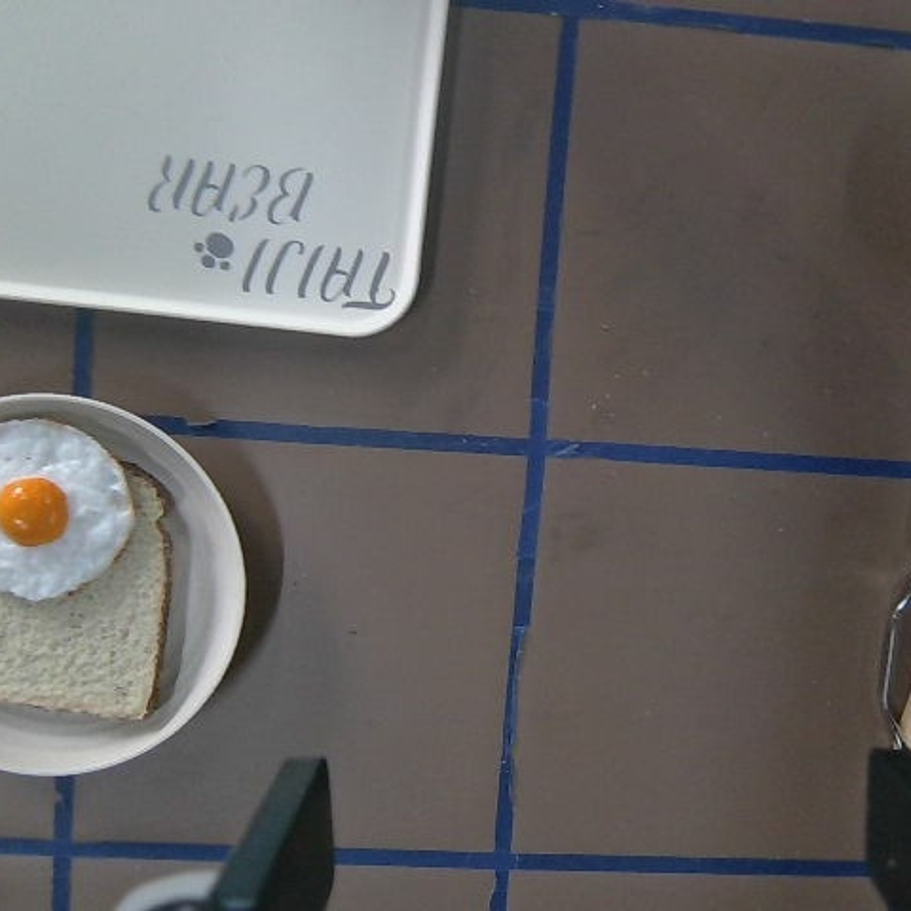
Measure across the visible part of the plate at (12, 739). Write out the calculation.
True size ≈ 19.2 cm
Opposite edges: (80, 399), (80, 771)
Size in the image = 771 − 399 = 372 px
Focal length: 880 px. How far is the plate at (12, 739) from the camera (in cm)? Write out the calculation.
Distance = focal length × true size ÷ size in the image = 880 × 19.2 ÷ 372 = 45.4 cm
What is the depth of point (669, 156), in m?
0.476
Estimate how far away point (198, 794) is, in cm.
48.4
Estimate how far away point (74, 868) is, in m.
0.483
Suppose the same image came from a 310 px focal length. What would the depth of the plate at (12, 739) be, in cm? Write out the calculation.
Distance = focal length × true size ÷ size in the image = 310 × 19.2 ÷ 372 = 16.0 cm
